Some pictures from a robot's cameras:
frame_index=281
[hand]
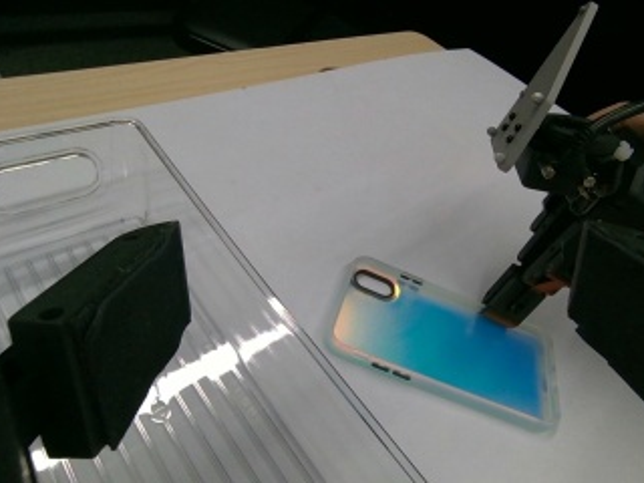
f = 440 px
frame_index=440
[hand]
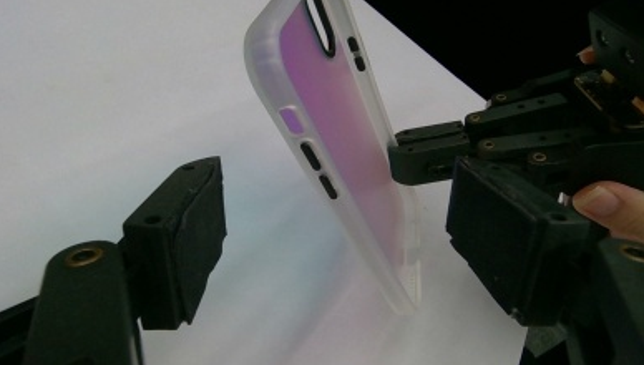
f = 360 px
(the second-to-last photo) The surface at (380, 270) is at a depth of thirty centimetres.
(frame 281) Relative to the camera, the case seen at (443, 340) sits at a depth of twenty-seven centimetres.
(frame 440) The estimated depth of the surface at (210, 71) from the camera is thirty-one centimetres.
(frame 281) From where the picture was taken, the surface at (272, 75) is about forty-eight centimetres away.
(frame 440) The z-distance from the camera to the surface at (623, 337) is six centimetres.
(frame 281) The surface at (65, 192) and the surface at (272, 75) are twenty-eight centimetres apart.
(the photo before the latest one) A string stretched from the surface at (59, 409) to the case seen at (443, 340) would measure twenty-four centimetres.
